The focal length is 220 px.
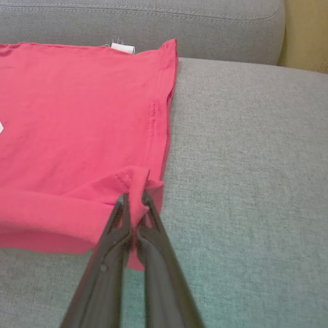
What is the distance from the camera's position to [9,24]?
37.1 centimetres

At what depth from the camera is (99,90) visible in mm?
214

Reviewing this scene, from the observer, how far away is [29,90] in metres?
0.205

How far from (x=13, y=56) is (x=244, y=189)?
276 millimetres

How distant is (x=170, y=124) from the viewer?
0.200m

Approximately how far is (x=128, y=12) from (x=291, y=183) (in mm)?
347

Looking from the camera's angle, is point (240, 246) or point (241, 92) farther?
point (241, 92)

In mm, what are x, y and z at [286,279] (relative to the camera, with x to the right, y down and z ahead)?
(77, 73, 147)

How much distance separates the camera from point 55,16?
366 mm

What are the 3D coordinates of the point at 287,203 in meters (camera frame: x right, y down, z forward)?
(0.089, 0.029, 0.174)

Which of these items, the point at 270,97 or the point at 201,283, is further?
the point at 270,97

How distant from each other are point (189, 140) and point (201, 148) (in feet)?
0.040

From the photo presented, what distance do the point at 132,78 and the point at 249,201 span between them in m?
0.156

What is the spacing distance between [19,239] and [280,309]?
16.6cm

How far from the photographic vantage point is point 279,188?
0.589ft

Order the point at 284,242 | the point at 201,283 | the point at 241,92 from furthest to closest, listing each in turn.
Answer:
the point at 241,92 > the point at 284,242 > the point at 201,283

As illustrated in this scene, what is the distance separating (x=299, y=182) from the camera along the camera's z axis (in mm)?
185

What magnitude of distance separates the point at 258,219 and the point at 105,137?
129 mm

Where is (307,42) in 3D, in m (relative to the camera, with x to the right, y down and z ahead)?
(0.220, -0.187, 0.387)

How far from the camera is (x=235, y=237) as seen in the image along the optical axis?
0.509 ft

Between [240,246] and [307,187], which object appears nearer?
[240,246]

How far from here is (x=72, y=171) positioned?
158mm

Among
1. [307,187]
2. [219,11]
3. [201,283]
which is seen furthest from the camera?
[219,11]
